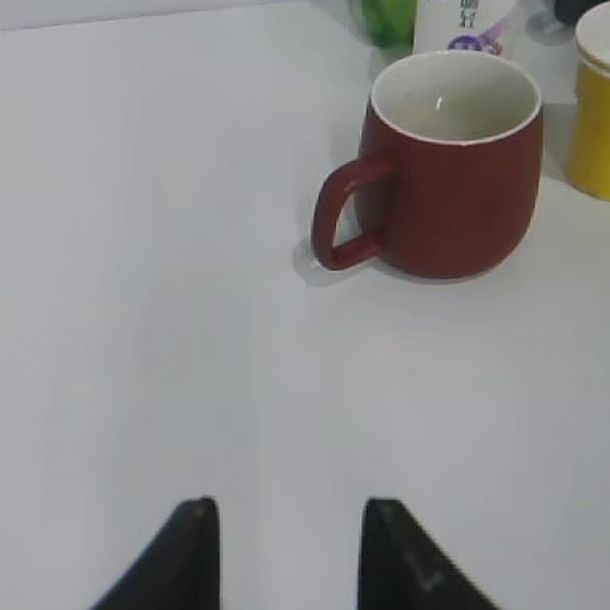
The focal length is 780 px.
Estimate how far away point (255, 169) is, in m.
0.472
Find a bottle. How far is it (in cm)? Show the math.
Pixel: (475, 21)
Edge pixels: (415, 18), (515, 24)
Apparent size = √((515 - 415)² + (24 - 18)²) = 100 px
Real size ≈ 5.6 cm
Depth = focal length × real size / apparent size = 780 × 5.6 / 100 = 43.7 cm
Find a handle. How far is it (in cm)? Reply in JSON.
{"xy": [360, 172], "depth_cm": 35.6}
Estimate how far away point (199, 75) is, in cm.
55.0
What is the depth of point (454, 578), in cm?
9.2
